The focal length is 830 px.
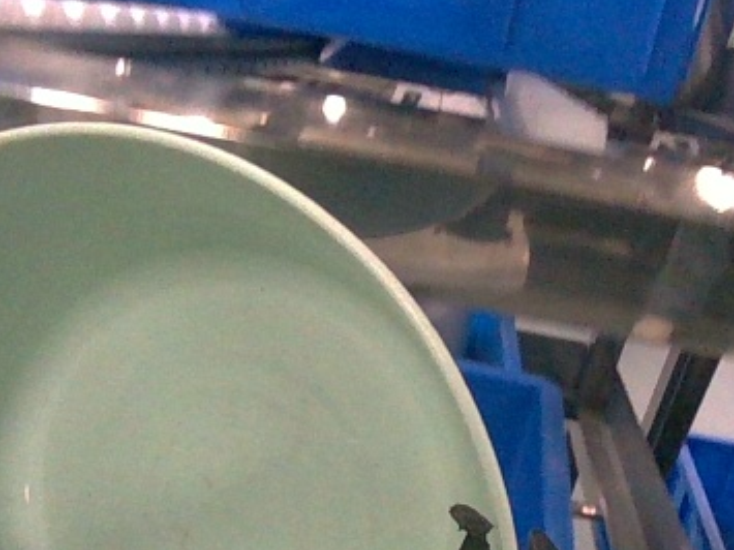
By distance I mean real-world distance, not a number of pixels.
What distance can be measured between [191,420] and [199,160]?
6.3cm

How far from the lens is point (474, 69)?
2.006 ft

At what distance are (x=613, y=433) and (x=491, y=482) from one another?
898 millimetres

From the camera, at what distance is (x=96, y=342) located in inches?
5.99

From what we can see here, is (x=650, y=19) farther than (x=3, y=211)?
Yes

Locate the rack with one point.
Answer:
(579, 232)

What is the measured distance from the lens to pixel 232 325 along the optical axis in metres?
0.144

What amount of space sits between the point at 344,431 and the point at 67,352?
0.175 ft

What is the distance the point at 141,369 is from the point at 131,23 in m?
0.385

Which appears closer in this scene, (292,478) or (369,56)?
(292,478)

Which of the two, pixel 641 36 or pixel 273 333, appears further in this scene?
pixel 641 36

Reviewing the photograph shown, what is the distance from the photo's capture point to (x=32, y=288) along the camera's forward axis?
145mm

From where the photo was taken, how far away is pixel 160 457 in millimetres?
153

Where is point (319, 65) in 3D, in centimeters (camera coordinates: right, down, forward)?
(-3.3, -15.1, 63.2)

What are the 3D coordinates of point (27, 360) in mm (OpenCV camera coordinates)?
(-60, 16, 153)

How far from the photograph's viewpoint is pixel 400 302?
10.6 centimetres

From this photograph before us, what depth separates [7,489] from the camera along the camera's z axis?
156 millimetres

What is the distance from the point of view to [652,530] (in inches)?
29.64

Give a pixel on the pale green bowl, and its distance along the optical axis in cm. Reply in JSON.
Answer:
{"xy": [106, 513], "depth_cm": 15.5}
